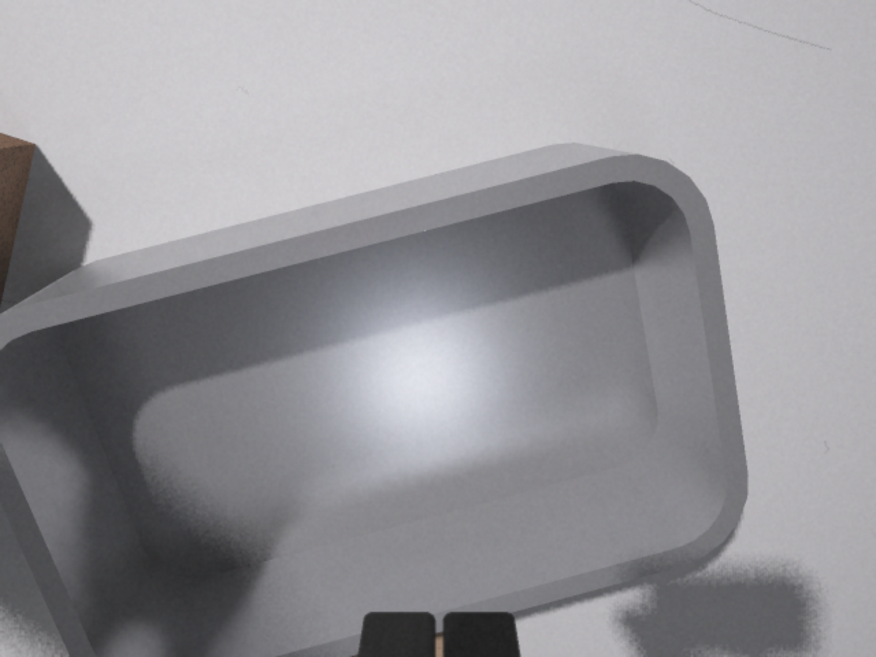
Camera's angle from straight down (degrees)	17
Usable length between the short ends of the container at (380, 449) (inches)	9.5
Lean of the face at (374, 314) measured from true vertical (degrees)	90
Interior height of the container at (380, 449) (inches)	2.8
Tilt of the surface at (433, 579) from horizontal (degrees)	90
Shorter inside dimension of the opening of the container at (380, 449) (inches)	5.6
